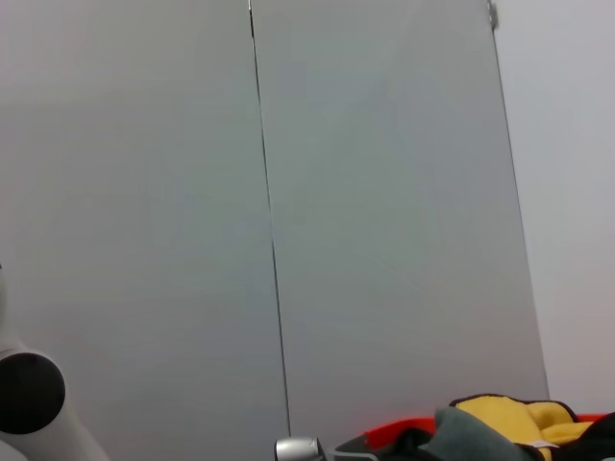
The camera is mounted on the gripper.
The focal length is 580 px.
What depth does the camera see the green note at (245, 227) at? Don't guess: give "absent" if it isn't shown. absent
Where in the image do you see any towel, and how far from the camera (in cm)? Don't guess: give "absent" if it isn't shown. (525, 417), 62.8 centimetres
